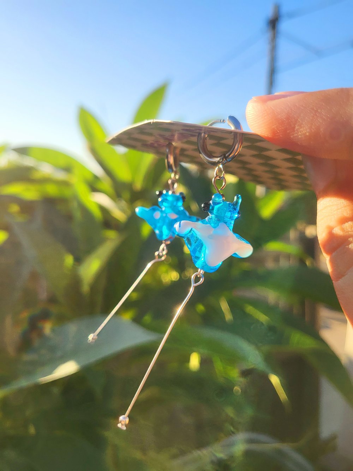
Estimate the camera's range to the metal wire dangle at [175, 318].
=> 121 millimetres
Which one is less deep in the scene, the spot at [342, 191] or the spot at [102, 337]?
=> the spot at [342, 191]
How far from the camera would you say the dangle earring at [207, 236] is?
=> 126 millimetres
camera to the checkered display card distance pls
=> 129 millimetres
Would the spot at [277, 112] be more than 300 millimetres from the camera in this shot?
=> nope
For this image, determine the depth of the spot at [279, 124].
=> 124 millimetres
